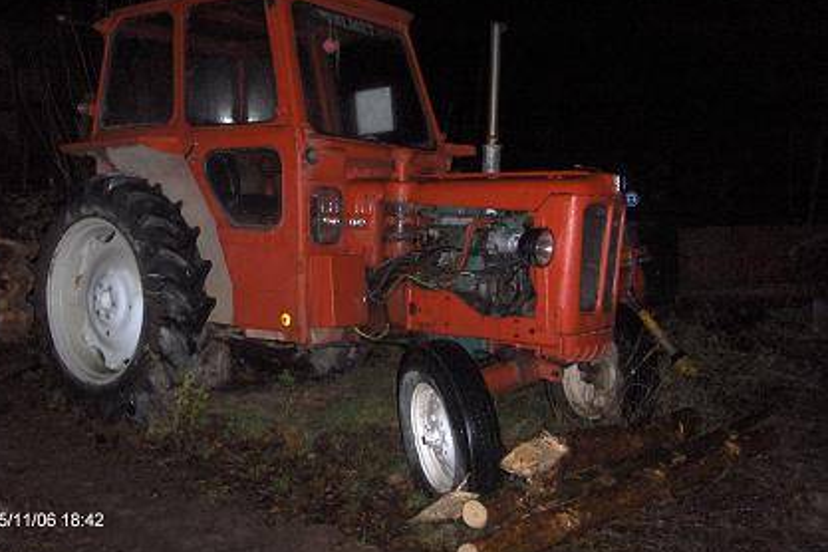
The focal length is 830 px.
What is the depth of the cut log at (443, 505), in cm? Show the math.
Endpoints: (412, 523), (477, 494)
Real span ≈ 31.7 cm
Span in pixels = √((477 − 412)² + (523 − 494)²) = 71 px
Depth = focal length × real span / span in pixels = 830 × 31.7 / 71 = 370.6 cm
